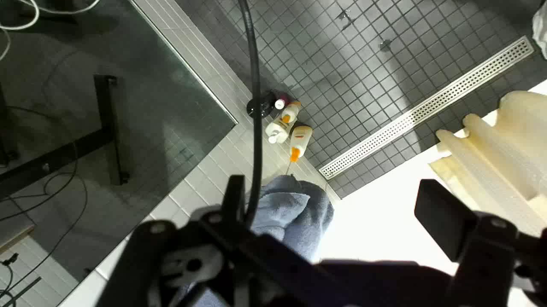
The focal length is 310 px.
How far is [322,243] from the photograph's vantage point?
74.3 centimetres

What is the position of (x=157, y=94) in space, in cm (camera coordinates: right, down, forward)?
(-53.9, -27.3, 145.6)

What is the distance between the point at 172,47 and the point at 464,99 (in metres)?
1.100

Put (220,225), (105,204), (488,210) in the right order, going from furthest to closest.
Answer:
(105,204), (488,210), (220,225)

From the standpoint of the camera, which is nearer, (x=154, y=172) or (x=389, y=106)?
(x=389, y=106)

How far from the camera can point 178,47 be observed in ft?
3.520

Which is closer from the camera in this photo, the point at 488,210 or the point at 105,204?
the point at 488,210

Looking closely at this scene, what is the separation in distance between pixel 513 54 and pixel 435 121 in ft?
1.113

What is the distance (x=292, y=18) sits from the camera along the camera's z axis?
122.2 cm

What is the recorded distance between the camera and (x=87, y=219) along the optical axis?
6.125 ft

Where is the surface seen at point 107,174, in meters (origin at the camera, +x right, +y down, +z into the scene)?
(-0.897, 0.112, 1.694)

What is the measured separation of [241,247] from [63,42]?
1.747 meters

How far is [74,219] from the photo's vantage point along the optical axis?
74.36 inches

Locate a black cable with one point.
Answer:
(257, 106)

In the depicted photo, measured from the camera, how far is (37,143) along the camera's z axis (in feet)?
5.644

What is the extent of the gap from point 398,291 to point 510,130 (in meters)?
1.245

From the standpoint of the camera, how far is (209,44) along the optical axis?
4.278ft

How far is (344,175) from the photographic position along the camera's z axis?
1.440 metres
